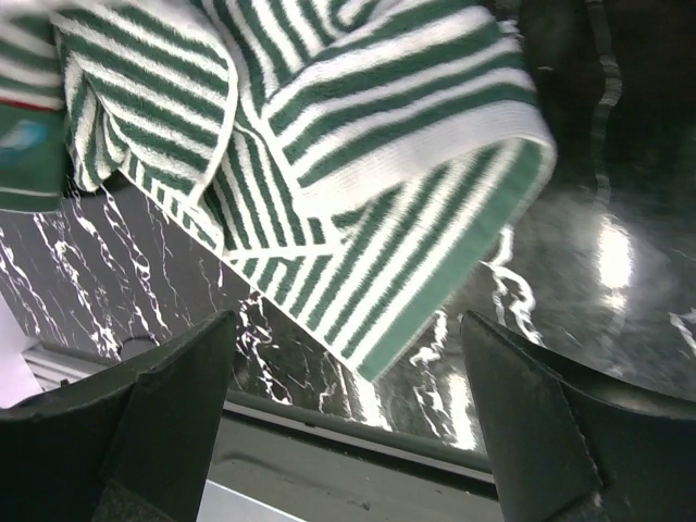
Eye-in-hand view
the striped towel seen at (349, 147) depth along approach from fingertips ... 7.6 centimetres
